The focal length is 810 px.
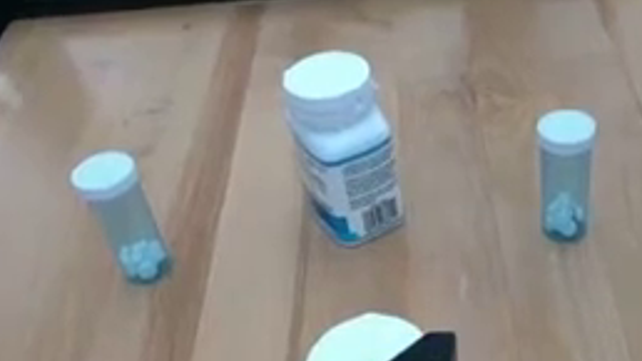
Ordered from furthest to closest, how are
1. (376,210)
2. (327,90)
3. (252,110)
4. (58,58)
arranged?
1. (58,58)
2. (252,110)
3. (376,210)
4. (327,90)

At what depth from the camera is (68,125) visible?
1.738ft

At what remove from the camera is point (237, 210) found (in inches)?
17.30

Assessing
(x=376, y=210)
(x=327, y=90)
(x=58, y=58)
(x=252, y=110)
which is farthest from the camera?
(x=58, y=58)

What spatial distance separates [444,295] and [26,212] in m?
0.23

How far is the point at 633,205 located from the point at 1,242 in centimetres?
32.2

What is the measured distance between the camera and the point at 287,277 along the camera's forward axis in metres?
0.40

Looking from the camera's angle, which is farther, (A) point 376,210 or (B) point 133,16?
(B) point 133,16

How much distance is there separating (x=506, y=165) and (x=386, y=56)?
140 millimetres

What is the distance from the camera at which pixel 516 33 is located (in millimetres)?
532

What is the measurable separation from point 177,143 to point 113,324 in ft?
0.45

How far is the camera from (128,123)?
52.2cm

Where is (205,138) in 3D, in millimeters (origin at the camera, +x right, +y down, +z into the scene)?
(-63, -24, 495)

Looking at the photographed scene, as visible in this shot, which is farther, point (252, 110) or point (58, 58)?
point (58, 58)

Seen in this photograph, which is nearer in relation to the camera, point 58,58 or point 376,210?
point 376,210

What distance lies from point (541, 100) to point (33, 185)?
0.947ft

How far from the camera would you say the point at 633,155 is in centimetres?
41.5

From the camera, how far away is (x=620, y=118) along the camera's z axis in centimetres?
44.2

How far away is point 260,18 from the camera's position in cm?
59.9

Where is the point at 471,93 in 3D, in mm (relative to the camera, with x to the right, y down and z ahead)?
(92, -53, 486)

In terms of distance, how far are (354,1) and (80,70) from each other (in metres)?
0.19

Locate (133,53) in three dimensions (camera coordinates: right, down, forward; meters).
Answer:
(-0.120, -0.084, 0.587)

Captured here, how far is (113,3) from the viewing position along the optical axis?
63.5cm
